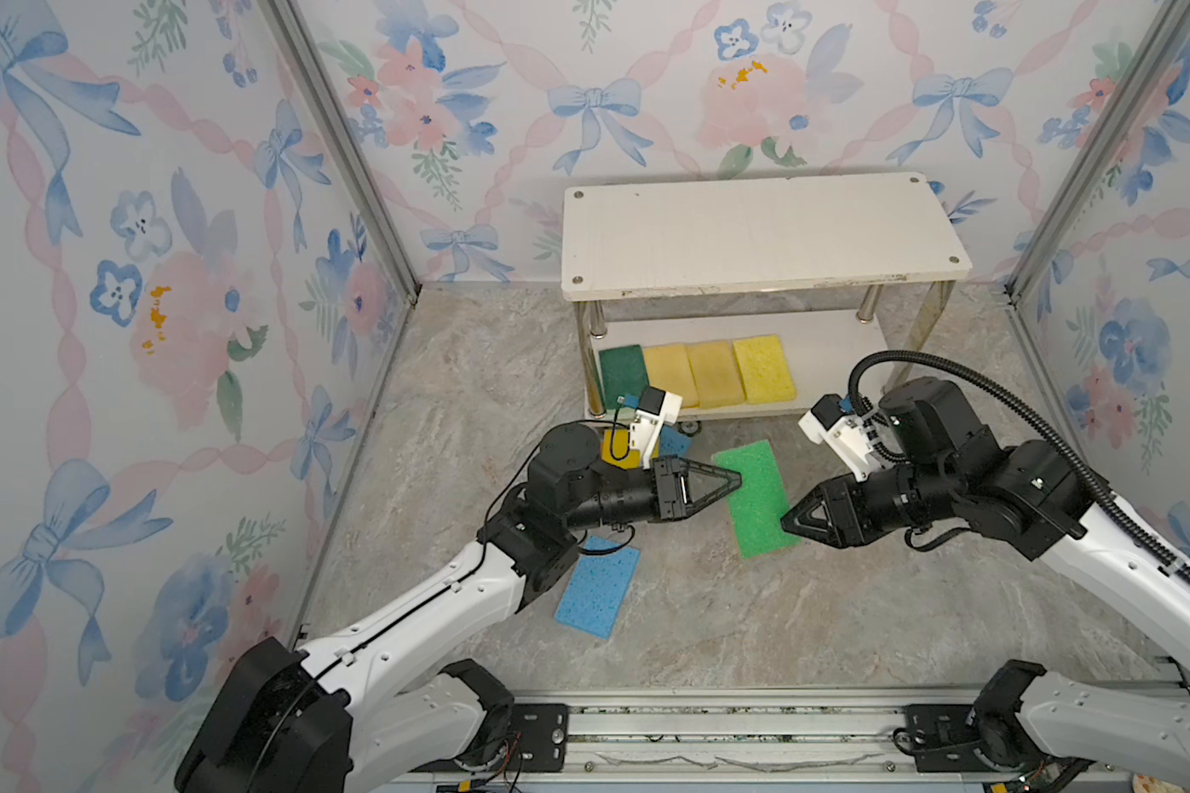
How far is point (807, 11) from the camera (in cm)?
88.5
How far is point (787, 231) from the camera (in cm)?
82.1
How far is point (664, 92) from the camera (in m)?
0.97
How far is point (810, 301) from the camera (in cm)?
121.9
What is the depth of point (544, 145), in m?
1.03
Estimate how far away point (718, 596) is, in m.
0.86
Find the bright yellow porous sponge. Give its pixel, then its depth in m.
(766, 376), 1.003 m
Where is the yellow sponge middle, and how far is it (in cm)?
(717, 382), 99.0 cm
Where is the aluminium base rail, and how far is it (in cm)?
(738, 762), 74.2 cm
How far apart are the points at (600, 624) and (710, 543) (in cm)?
18.8
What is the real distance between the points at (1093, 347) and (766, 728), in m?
0.80
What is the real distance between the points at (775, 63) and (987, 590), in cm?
80.3
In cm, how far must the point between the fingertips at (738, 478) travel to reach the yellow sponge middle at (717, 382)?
29.7
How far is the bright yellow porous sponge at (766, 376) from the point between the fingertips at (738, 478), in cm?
32.2
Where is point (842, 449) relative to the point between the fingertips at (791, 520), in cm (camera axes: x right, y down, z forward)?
4.1, -8.4, -5.2
